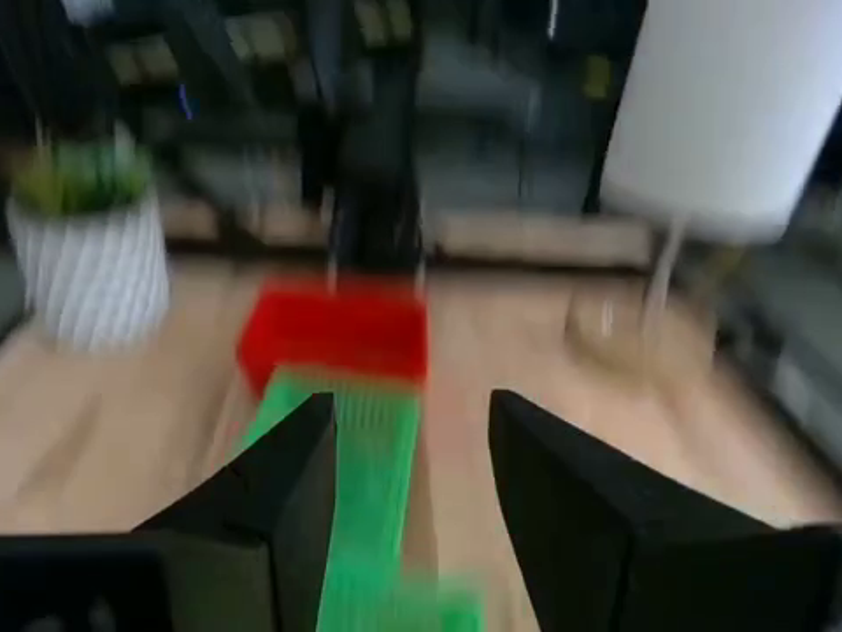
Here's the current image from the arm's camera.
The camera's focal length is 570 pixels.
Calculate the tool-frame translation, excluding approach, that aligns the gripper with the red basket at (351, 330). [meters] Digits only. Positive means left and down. (0.024, 0.151)
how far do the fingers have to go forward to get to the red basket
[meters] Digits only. 0.419
